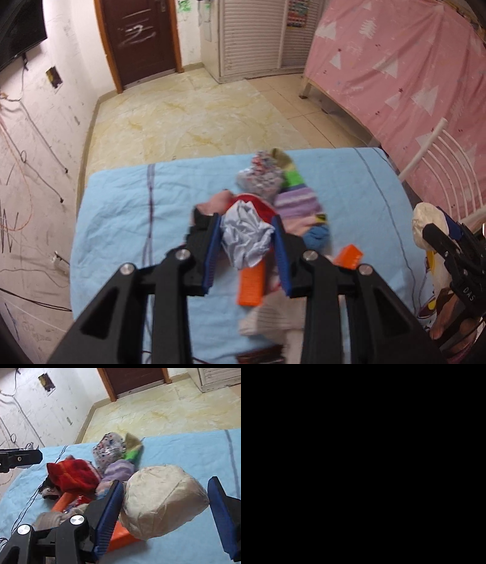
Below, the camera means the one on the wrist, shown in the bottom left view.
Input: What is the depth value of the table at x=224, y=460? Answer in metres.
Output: Approximately 0.234 metres
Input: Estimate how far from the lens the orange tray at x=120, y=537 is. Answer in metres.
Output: Approximately 0.207 metres
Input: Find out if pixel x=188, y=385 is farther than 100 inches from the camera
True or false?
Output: False
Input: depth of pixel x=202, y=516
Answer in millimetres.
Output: Approximately 199 millimetres
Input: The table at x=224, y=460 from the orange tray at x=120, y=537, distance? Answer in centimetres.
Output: Approximately 17.3 centimetres
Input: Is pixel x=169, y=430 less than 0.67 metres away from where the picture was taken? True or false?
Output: False
